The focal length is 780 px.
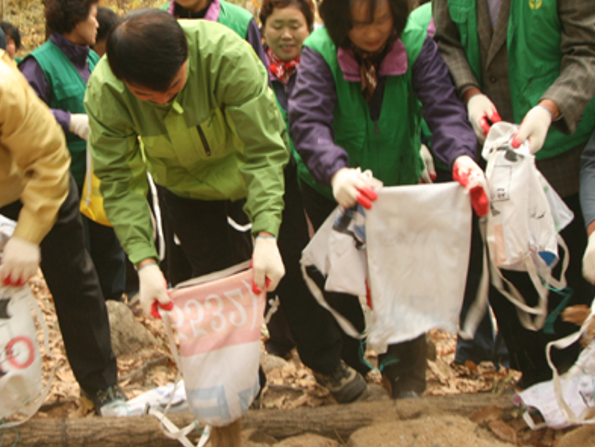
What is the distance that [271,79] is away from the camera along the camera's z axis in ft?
14.1

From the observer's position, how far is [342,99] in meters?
3.29

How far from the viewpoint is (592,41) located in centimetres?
310

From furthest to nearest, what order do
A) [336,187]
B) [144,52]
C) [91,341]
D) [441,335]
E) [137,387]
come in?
[441,335], [137,387], [91,341], [336,187], [144,52]

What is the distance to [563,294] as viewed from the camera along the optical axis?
3.47 m

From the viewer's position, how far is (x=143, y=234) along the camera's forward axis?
118 inches

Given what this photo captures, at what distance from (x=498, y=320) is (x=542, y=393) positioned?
383 mm

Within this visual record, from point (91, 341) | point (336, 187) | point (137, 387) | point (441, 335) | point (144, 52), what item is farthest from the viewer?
point (441, 335)

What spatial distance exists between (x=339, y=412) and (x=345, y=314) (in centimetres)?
46

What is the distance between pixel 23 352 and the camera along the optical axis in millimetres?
3139

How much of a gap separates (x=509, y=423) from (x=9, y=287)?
2.13 meters

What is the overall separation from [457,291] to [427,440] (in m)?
0.62

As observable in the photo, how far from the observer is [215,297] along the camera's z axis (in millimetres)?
2895

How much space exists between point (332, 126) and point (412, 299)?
79 centimetres

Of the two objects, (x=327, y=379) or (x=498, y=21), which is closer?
(x=498, y=21)

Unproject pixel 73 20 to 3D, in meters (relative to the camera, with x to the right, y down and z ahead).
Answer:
(-1.34, -1.21, 4.49)

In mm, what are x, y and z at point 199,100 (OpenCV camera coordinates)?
(-373, -465, 2920)

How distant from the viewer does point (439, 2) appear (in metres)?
3.48

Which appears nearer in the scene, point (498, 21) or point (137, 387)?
point (498, 21)

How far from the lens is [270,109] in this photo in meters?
3.01

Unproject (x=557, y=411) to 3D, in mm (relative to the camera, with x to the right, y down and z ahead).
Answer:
(1012, 731, 3235)

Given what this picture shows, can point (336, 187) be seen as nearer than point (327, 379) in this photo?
Yes

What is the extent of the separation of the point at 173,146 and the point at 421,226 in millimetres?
1027
